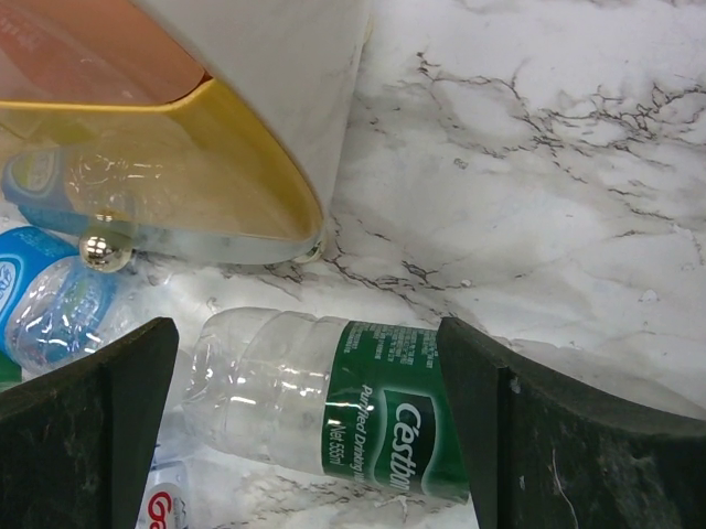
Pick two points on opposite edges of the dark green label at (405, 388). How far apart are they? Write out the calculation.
Real size ≈ 6.0 cm
Edge pixels: (392, 488), (413, 329)
Apparent size = √((413 − 392)² + (488 − 329)²) = 160 px
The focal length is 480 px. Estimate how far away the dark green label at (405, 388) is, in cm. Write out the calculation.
Depth = focal length × real size / apparent size = 480 × 6.0 / 160 = 18.0 cm
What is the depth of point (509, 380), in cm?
9.3
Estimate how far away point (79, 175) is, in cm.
13.7
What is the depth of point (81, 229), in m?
0.229
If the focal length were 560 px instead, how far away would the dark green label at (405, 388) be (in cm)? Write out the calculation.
Depth = focal length × real size / apparent size = 560 × 6.0 / 160 = 21.0 cm
